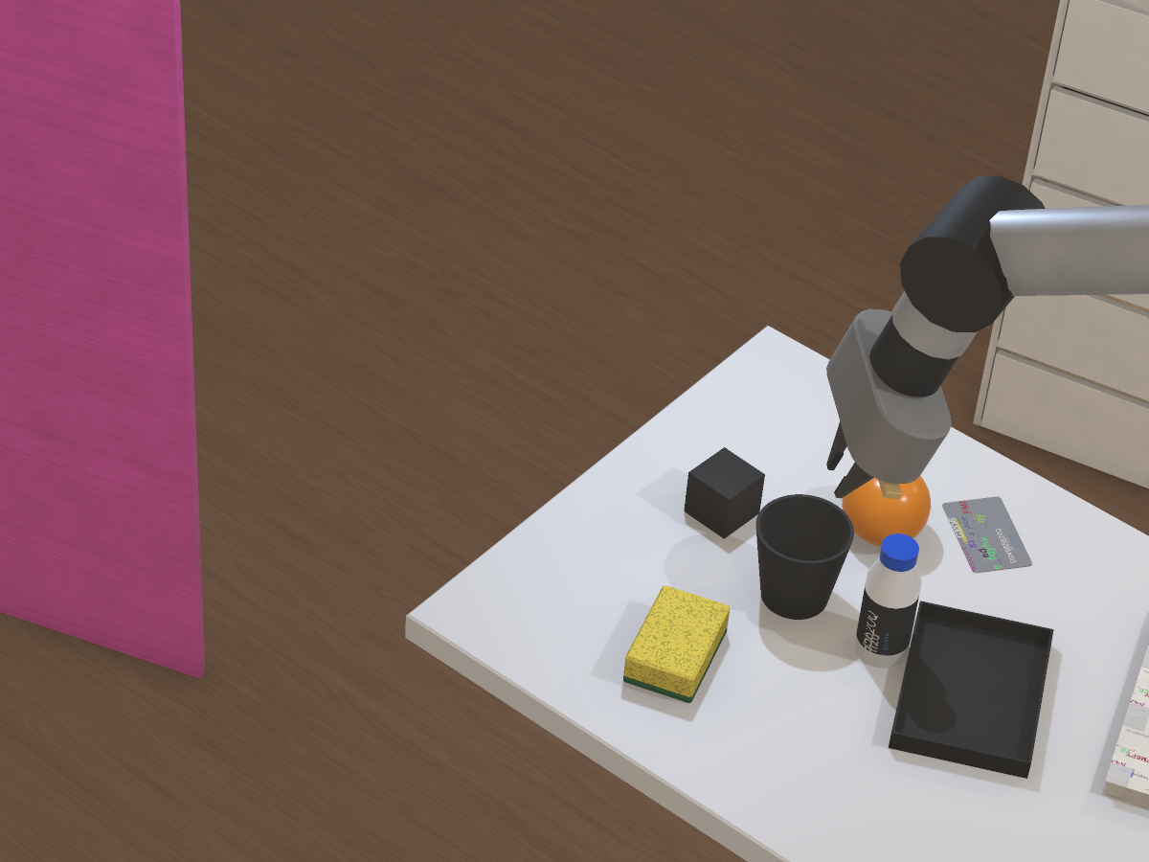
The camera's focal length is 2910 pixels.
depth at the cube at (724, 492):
2.45 m
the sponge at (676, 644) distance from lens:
2.34 m
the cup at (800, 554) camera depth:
2.44 m
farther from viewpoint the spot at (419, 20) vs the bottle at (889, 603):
the spot at (419, 20)
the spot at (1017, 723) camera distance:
2.34 m
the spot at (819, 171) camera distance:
4.37 m
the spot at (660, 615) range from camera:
2.37 m
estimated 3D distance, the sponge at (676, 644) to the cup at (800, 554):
0.16 m
